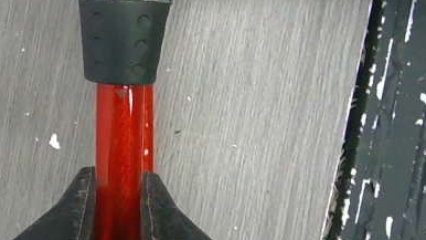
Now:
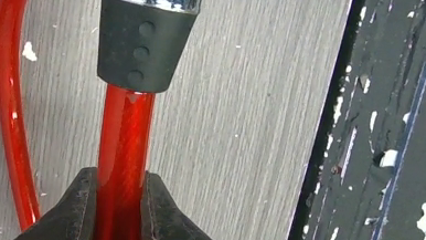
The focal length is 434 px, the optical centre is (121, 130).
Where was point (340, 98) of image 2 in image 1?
[347, 201]
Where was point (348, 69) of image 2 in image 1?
[352, 172]
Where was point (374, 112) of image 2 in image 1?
[389, 217]
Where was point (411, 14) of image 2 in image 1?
[419, 122]
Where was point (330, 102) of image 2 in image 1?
[336, 202]
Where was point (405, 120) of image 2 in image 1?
out of view
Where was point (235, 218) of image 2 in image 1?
out of view
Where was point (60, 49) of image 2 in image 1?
[78, 140]
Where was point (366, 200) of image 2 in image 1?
out of view
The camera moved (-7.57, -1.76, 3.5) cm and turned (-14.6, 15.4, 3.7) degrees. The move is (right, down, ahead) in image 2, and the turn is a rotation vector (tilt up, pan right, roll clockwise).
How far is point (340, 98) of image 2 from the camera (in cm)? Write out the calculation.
In image 1: (347, 201)
Lens distortion: small
Corrected for the turn = (347, 201) rotated by (14.6, -15.4, -3.7) degrees = (213, 78)
Parallax in x = 213 − 340 = -127 px
Pixels from centre = 213 − 121 = 92 px
Depth = (focal length × move right − pixels from centre × move ahead) ÷ parallax = (434 × (-7.57) − 92 × 3.5) ÷ (-127) = (-3285.38 − 322) ÷ (-127) = -3607.38 ÷ (-127) = 28.4 cm
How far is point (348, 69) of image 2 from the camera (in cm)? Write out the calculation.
In image 1: (352, 172)
Lens distortion: small
Corrected for the turn = (352, 172) rotated by (14.6, -15.4, -3.7) degrees = (218, 51)
Parallax in x = 218 − 348 = -130 px
Pixels from centre = 218 − 121 = 97 px
Depth = (focal length × move right − pixels from centre × move ahead) ÷ parallax = (434 × (-7.57) − 97 × 3.5) ÷ (-130) = (-3285.38 − 339.5) ÷ (-130) = -3624.88 ÷ (-130) = 27.9 cm
